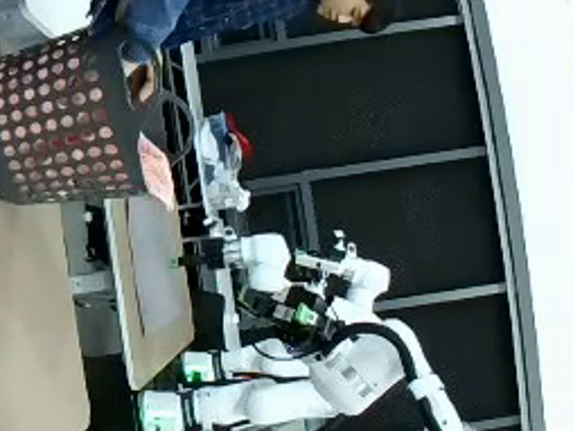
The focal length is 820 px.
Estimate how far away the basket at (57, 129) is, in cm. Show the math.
Actual size ≈ 20.3 cm
Edge pixels: (65, 37), (65, 199)
Size in pixels = 199 - 37 = 162 px
Distance = focal length * actual size / size in pixels = 820 * 20.3 / 162 = 102.8 cm
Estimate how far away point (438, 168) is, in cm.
461.1
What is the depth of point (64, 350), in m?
1.210
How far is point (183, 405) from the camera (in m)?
2.229
